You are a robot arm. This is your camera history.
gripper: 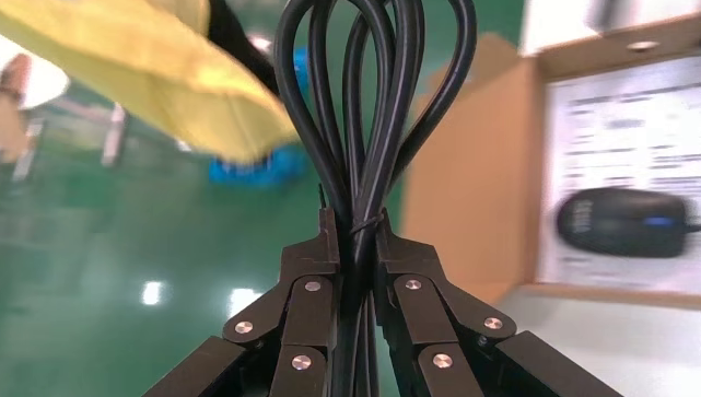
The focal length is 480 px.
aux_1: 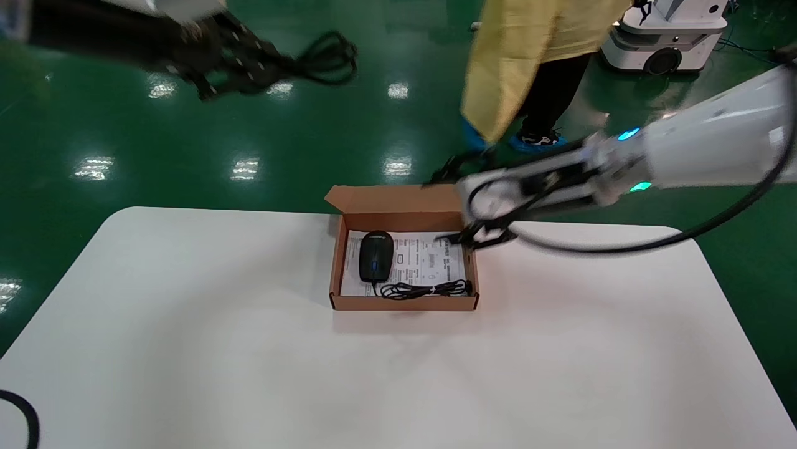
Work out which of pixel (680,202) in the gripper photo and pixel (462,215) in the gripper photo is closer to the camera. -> pixel (680,202) in the gripper photo
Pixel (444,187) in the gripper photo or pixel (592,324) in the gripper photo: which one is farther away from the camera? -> pixel (444,187) in the gripper photo
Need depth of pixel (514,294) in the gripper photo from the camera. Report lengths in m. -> about 0.481 m
